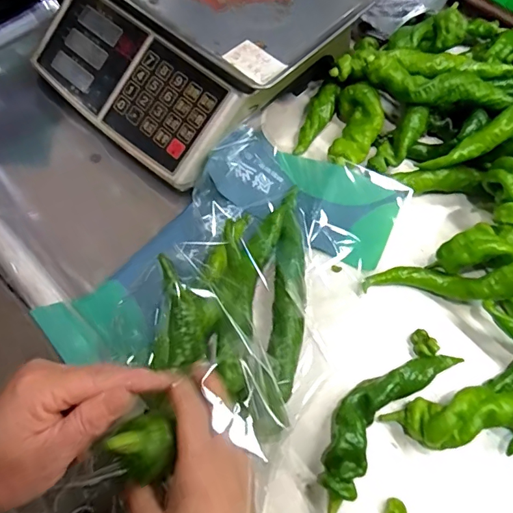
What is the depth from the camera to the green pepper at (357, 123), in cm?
53.3
